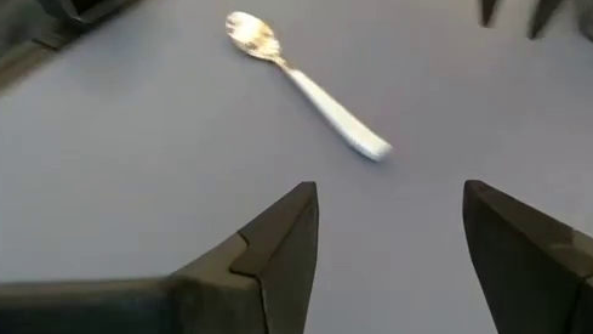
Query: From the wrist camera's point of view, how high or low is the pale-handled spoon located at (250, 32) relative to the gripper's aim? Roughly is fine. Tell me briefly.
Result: Around 0.03 m up, I think.
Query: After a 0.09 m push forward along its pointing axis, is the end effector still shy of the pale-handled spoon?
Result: Yes
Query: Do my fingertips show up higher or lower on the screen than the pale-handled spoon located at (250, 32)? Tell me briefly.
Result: The fingertips are lower in the picture.
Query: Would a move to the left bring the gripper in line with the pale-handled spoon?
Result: Yes
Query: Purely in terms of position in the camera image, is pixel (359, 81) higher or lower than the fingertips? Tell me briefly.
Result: Pixel (359, 81) is higher in the camera image.
